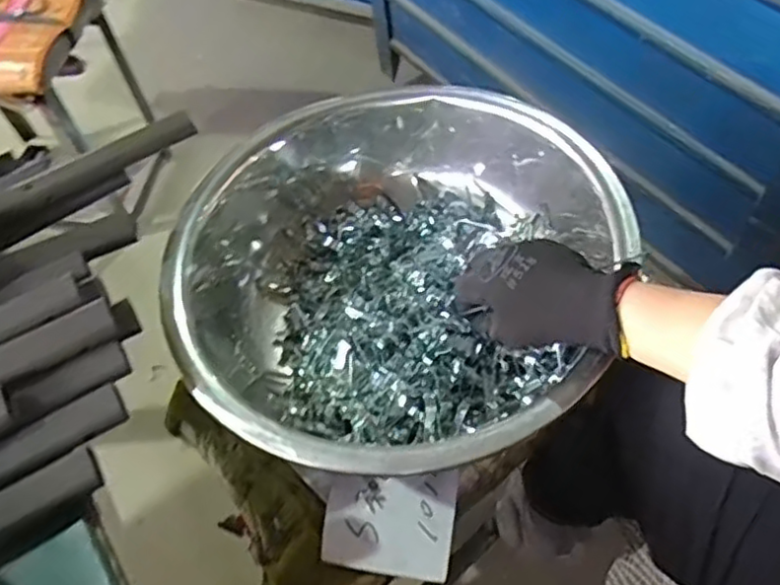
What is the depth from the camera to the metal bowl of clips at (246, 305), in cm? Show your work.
Opposite edges: (162, 259), (639, 259)
Physical span parallel to the image plane ≈ 42.3 cm
Span in pixels = 639 - 162 = 477 px
Focal length ≈ 670 px
Distance = focal length * physical span / span in pixels = 670 * 42.3 / 477 = 59.4 cm
